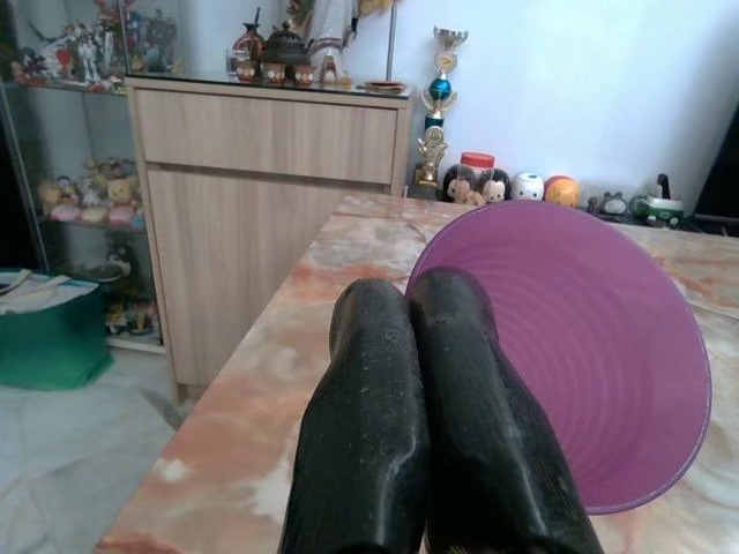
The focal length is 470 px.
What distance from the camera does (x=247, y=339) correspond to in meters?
0.399

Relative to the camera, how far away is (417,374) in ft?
0.229

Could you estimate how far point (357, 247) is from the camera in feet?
2.022

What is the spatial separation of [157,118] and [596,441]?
1033mm

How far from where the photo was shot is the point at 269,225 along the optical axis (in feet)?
3.318

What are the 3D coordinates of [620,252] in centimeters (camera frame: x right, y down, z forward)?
(6.9, -0.5, 13.0)

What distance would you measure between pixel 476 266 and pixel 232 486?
0.210 meters

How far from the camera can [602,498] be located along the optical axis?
10.7cm

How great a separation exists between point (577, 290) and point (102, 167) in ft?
5.628

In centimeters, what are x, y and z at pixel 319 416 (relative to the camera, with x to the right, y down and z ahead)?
(-0.8, 2.0, 6.3)

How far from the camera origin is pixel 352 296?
0.314 ft

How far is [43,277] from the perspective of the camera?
1.387 metres

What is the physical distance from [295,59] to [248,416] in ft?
2.724

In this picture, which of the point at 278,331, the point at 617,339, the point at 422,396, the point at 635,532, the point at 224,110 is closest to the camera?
the point at 422,396

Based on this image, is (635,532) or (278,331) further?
(278,331)

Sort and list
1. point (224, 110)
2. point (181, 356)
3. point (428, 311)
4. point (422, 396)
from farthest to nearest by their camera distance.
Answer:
point (181, 356) > point (224, 110) > point (428, 311) > point (422, 396)

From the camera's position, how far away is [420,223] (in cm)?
73.6

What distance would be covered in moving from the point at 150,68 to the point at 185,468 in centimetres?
141.5

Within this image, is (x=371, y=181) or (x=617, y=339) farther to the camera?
(x=371, y=181)

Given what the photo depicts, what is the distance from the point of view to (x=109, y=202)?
1.403m

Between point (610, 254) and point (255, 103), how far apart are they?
895mm

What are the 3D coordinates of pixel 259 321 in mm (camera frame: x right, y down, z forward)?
(-106, 47, 428)

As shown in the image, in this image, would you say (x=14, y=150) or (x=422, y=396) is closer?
(x=422, y=396)
